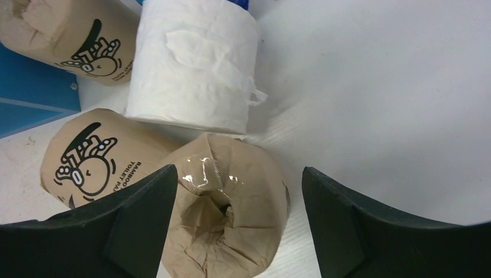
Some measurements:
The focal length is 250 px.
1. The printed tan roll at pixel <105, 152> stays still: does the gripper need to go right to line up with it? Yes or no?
no
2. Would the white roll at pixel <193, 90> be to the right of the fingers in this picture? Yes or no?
no
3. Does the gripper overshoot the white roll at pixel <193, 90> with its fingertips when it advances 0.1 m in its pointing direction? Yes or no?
yes
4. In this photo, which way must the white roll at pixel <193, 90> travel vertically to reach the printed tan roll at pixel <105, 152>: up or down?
down
